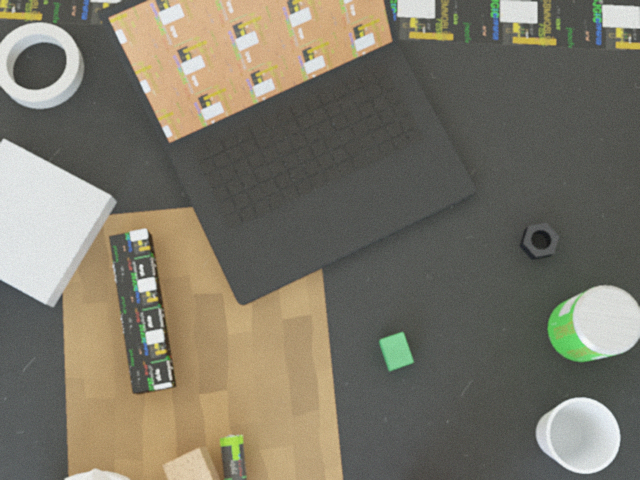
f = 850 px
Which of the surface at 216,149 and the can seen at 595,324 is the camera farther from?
the surface at 216,149

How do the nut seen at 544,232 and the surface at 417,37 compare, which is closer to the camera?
the nut seen at 544,232

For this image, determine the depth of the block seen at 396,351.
approximately 98.3 centimeters

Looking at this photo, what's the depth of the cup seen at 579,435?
approximately 98.1 centimeters

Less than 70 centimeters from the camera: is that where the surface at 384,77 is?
no

